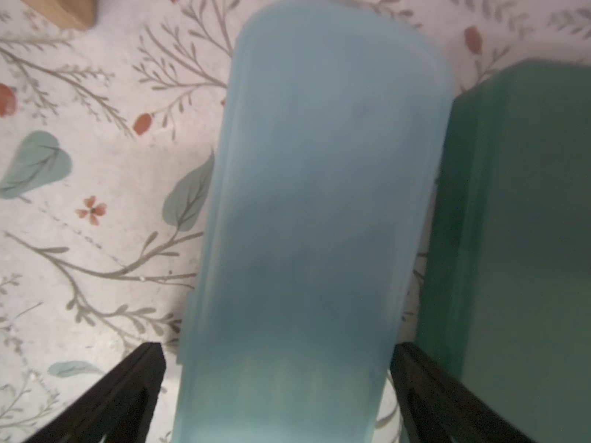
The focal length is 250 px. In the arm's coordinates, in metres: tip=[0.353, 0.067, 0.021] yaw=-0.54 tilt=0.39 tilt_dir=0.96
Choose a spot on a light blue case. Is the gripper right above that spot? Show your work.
Light blue case: pixel (340, 85)
Spot straight below the gripper: (278, 343)
Error right in the image ~ 0.023 m
Error up in the image ~ 0.098 m
Image right, in the arm's axes = (cos(yaw), sin(yaw)) = (cos(-0.54), sin(-0.54)) = (0.858, -0.514)
Image up, in the arm's axes = (-sin(yaw), cos(yaw)) = (0.514, 0.858)
Move = error right * image right + error up * image up = 0.023 * (0.858, -0.514) + 0.098 * (0.514, 0.858) = (0.070, 0.072) m
New position = tip + move = (0.353, 0.067) + (0.070, 0.072) = (0.423, 0.139) m
Length of the move = sqrt(0.070**2 + 0.072**2) = 0.100 m
Lined up (within 0.02 m)? 0.100 >= 0.02, so no
